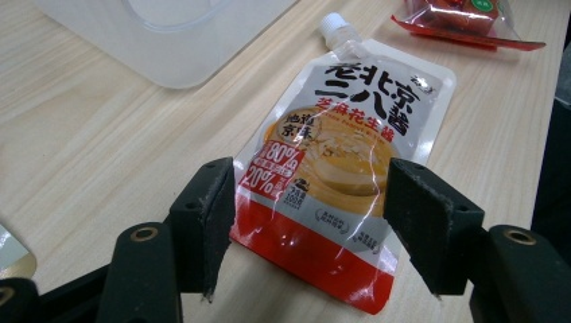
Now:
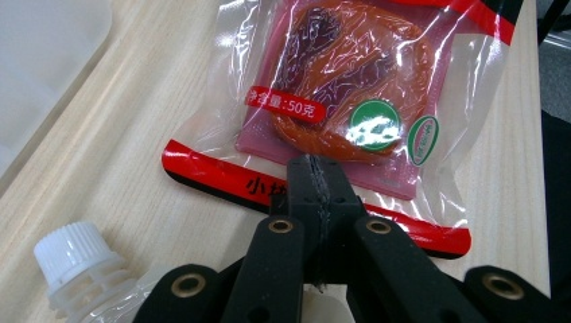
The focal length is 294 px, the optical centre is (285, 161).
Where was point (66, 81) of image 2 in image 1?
out of view
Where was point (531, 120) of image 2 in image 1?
[557, 57]
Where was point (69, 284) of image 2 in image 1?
[342, 28]
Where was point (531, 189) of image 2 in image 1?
[550, 82]
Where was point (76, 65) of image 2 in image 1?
out of view
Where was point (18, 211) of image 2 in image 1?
[297, 16]
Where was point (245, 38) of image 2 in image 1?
out of view
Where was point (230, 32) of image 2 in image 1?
out of view
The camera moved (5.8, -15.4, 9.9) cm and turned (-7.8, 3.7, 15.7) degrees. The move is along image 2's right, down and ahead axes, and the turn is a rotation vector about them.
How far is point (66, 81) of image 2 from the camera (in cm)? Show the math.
Same point in image 1: out of view, so can't triangulate
Estimated depth ~ 11.5 cm
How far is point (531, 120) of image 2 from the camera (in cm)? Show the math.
Same point in image 1: (557, 57)
Lens distortion: small
Without the rotation = (557, 57) rotated by (7.8, -3.7, -15.7) degrees = (499, -54)
Shift in y = -54 - 120 = -174 px
Pixels from centre = -54 - 161 = -215 px
Depth = (focal length * move down - pixels from centre * move ahead) / shift = (294 * (-15.4) - (-215) * 9.9) / (-174) = (-4527.6 - (-2128.5)) / (-174) = -2399.1 / (-174) = 13.8 cm
